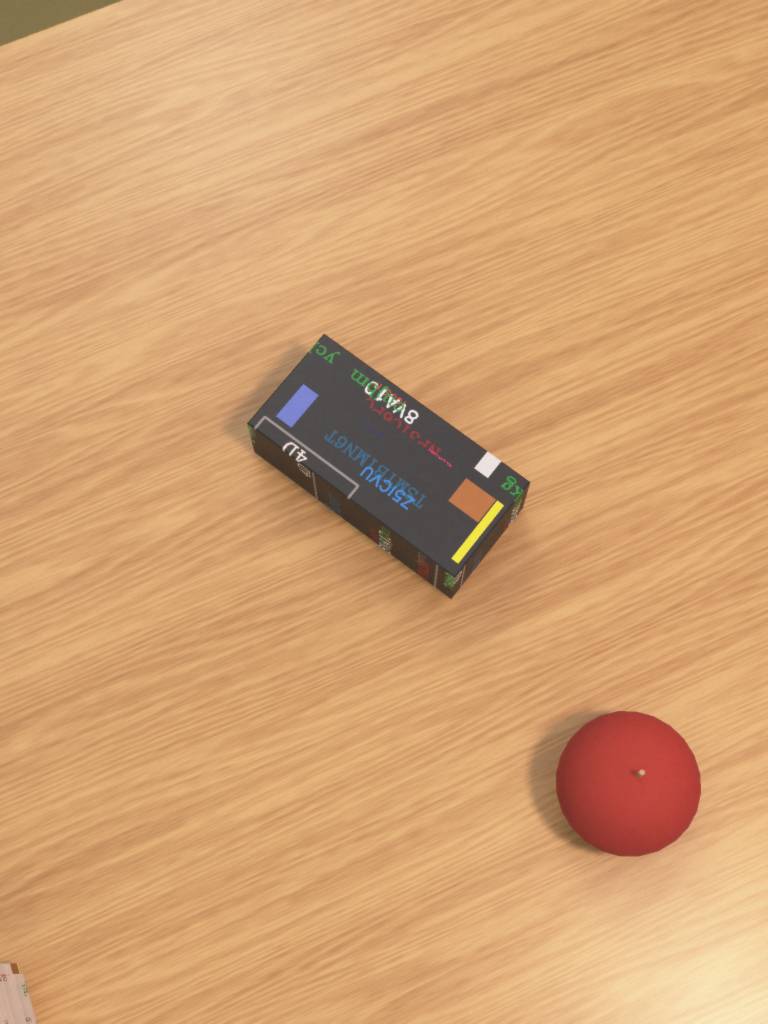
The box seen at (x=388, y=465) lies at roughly 76 cm from the camera.
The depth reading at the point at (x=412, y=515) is 75 cm.
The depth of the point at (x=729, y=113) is 88 cm.
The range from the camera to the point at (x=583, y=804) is 70 cm.
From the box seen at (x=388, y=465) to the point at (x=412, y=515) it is 3 cm.
